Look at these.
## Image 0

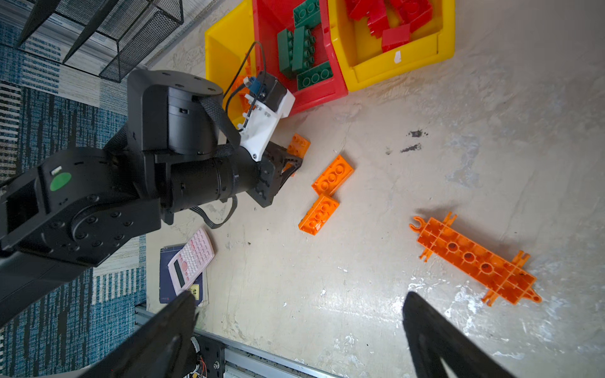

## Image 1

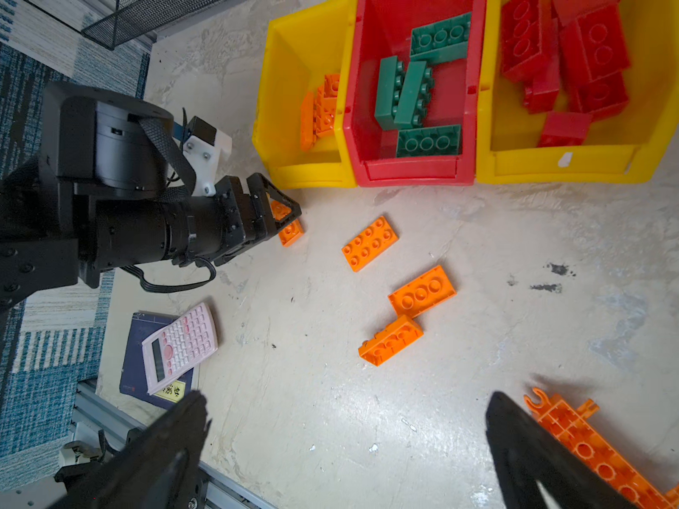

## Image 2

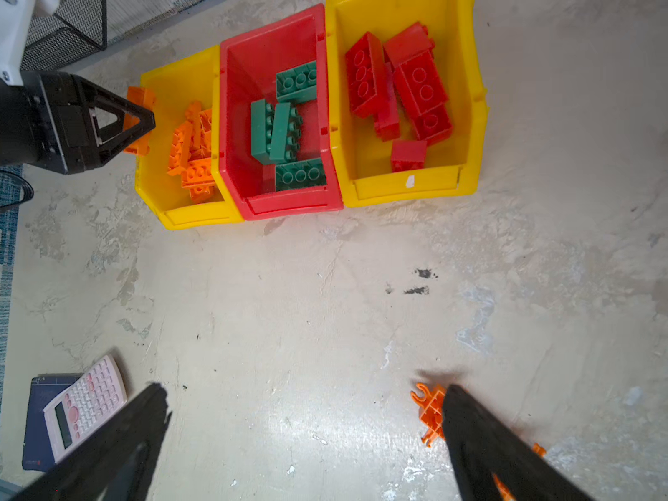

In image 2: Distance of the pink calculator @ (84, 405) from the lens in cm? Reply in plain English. Along the camera's viewing axis, the pink calculator @ (84, 405) is 37.4 cm out.
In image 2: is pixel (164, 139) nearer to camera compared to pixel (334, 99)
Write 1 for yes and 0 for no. 0
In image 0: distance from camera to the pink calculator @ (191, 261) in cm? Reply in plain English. The distance from the camera to the pink calculator @ (191, 261) is 47.7 cm.
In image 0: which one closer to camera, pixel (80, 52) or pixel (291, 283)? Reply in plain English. Between pixel (80, 52) and pixel (291, 283), the one closer to the camera is pixel (291, 283).
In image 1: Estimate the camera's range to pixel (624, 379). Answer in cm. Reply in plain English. The scene depth at pixel (624, 379) is 22.4 cm.
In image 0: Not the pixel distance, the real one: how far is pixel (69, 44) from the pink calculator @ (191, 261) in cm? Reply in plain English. In the real scene, pixel (69, 44) and the pink calculator @ (191, 261) are separated by 68.6 cm, point to point.
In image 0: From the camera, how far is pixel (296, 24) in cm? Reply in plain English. The camera sees pixel (296, 24) at a depth of 35.1 cm.
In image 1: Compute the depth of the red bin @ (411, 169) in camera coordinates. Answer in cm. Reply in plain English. The range from the camera to the red bin @ (411, 169) is 28.4 cm.
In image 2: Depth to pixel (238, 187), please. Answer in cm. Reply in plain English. The estimated depth of pixel (238, 187) from the camera is 30.0 cm.
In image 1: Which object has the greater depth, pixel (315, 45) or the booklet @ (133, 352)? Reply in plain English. Between pixel (315, 45) and the booklet @ (133, 352), the greater distance from the camera belongs to the booklet @ (133, 352).
